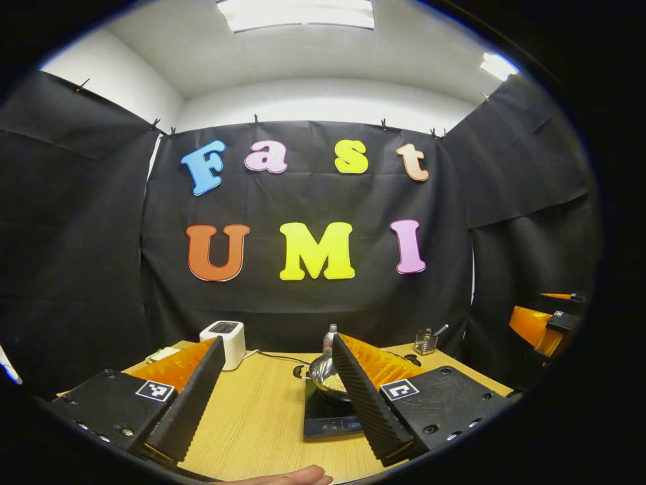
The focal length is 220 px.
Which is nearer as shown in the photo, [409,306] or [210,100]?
[409,306]

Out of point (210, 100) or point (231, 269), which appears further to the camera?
point (210, 100)

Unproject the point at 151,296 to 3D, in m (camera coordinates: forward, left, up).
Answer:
(0.764, 0.812, -0.303)

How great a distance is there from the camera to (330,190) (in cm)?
108.7

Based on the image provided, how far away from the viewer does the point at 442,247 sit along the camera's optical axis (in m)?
1.061

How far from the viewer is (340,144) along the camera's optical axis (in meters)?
1.175

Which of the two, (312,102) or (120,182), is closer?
(120,182)

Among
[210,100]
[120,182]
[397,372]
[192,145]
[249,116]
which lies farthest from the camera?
[210,100]

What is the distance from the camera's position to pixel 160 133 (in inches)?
37.38

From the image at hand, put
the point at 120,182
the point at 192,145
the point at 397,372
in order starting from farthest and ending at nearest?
the point at 192,145, the point at 120,182, the point at 397,372

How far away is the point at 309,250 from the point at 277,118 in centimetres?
109.1

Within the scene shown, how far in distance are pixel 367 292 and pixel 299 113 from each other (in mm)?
1454

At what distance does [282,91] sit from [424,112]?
137.1 cm

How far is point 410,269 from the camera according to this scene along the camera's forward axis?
1010mm

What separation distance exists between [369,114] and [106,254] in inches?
78.51

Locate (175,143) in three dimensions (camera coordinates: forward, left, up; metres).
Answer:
(0.994, 0.896, 0.742)

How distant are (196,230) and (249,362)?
0.721 meters

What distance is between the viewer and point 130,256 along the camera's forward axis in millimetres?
717

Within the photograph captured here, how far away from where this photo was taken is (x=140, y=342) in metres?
0.634

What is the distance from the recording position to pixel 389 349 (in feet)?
2.513

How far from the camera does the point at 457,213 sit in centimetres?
111.4

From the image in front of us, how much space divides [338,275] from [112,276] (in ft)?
3.465

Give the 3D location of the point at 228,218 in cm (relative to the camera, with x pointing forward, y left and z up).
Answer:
(96.2, 45.3, 13.5)
